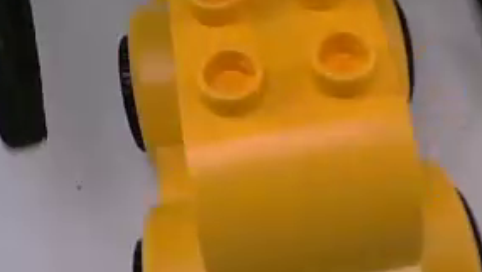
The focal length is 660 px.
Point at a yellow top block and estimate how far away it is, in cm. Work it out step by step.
Location: (304, 171)
Opposite edges: (181, 130), (407, 90)
Size in the image = √((407 − 181)² + (130 − 90)²) = 230 px
Real size ≈ 3.2 cm
Depth = focal length × real size / size in the image = 660 × 3.2 / 230 = 9.2 cm
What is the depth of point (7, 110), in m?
0.109
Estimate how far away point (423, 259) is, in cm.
10.1
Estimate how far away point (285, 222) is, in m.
0.091
